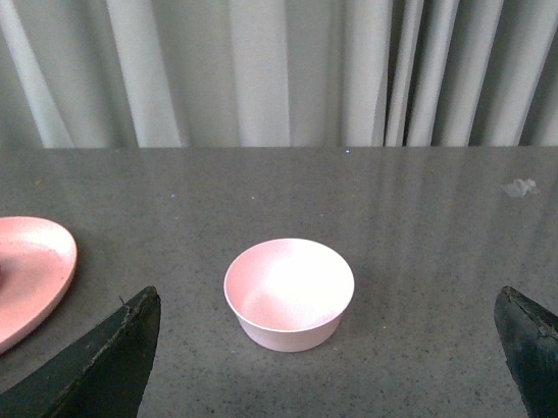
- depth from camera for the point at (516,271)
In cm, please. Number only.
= 44.5
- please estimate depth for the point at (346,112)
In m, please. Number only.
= 0.696
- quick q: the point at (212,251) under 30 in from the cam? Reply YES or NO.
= YES
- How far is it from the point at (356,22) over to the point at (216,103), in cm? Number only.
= 27.3
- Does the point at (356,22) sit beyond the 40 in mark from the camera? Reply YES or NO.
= NO
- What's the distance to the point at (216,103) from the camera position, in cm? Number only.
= 72.2
